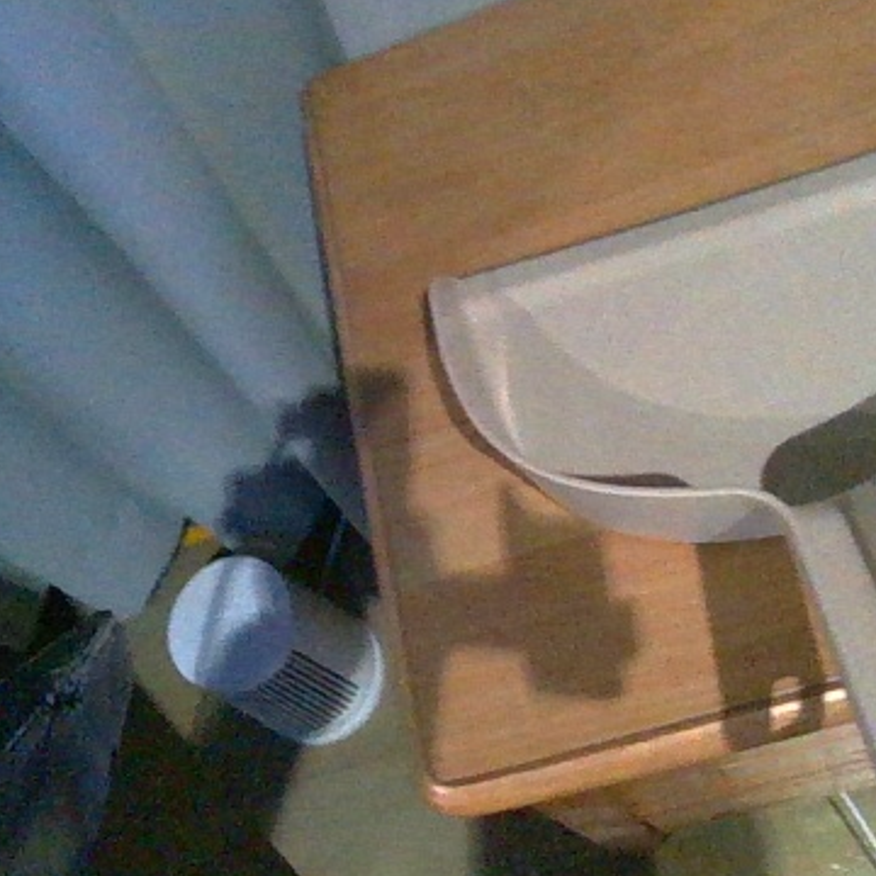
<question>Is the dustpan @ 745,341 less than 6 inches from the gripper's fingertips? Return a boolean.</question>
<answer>false</answer>
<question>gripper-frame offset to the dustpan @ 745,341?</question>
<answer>4.8 inches to the right, 3.5 inches down, 11.2 inches forward</answer>
